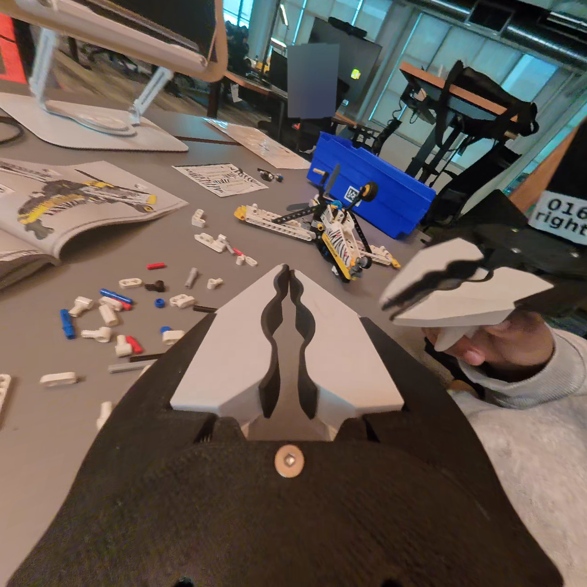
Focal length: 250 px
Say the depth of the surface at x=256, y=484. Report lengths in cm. approx. 4.7 centimeters
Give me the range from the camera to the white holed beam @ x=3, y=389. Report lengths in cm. approx. 13.1 centimeters
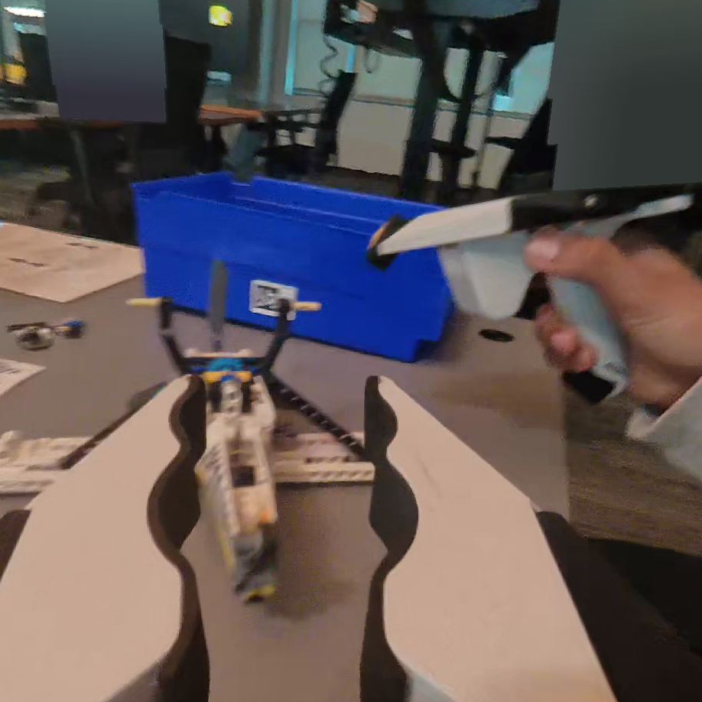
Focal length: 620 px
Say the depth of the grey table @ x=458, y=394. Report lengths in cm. approx. 50.0 centimeters
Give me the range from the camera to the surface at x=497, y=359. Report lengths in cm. approx. 58.9 centimeters
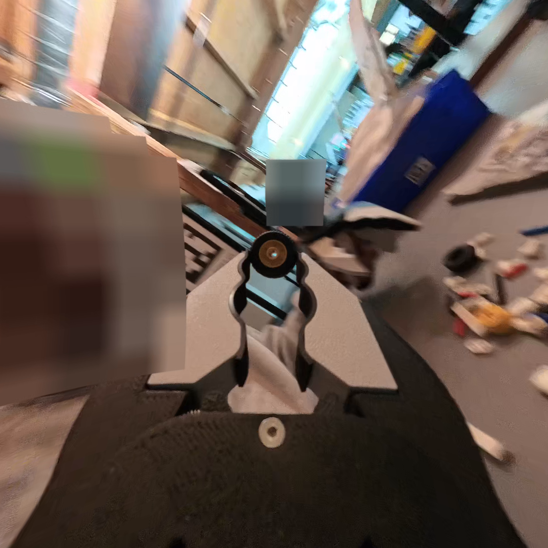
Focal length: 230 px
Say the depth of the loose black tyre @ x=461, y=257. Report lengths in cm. approx. 23.5 centimeters
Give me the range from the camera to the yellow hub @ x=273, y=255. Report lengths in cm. approx. 14.6 centimeters
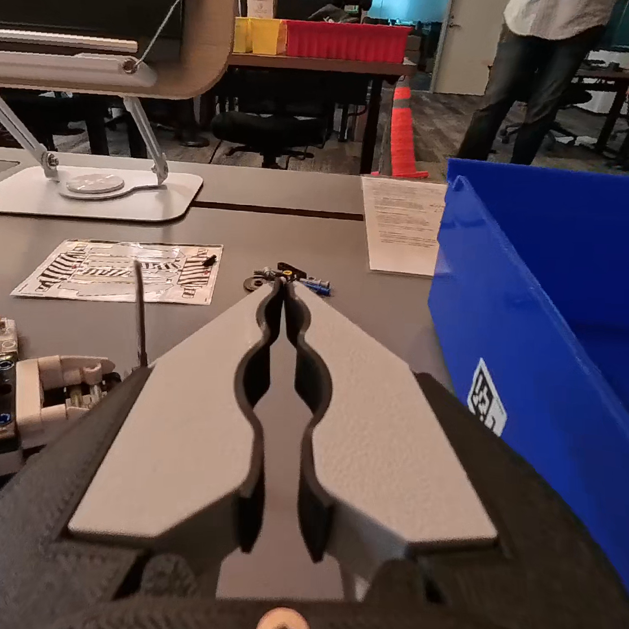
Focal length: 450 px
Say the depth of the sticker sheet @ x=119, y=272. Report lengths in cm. approx. 36.2 centimeters
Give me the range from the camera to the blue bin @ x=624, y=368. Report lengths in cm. approx. 30.6 centimeters
